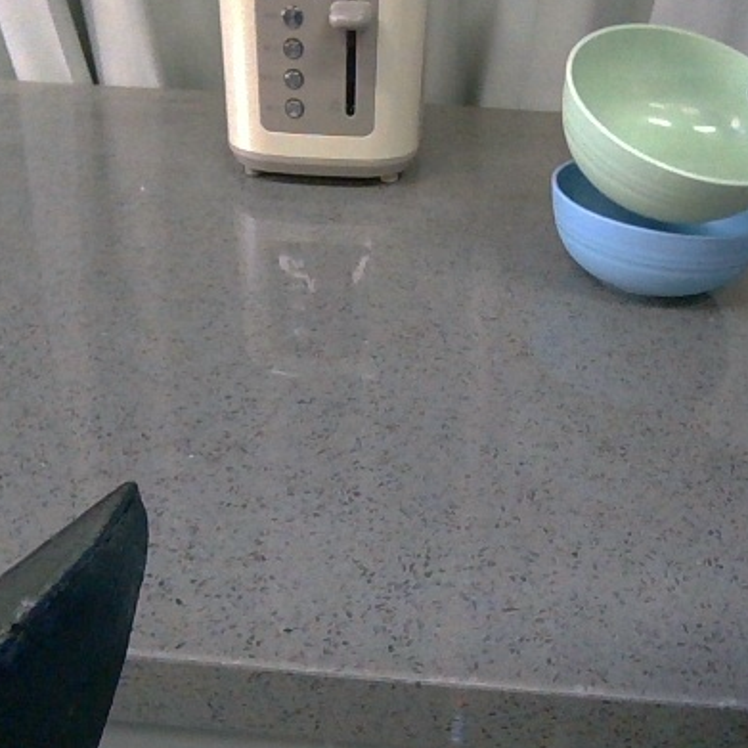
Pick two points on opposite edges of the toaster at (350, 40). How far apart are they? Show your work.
Physical size ≈ 14.0 cm
Opposite edges: (223, 35), (424, 44)
Size in pixels = √((424 - 223)² + (44 - 35)²) = 201 px
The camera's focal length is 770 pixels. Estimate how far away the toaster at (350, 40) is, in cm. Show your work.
Depth = focal length · physical size / size in pixels = 770 · 14.0 / 201 = 53.6 cm
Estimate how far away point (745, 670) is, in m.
0.246
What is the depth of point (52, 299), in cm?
43.7
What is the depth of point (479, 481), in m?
0.317
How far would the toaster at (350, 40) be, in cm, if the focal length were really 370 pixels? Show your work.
Depth = focal length · physical size / size in pixels = 370 · 14.0 / 201 = 25.8 cm
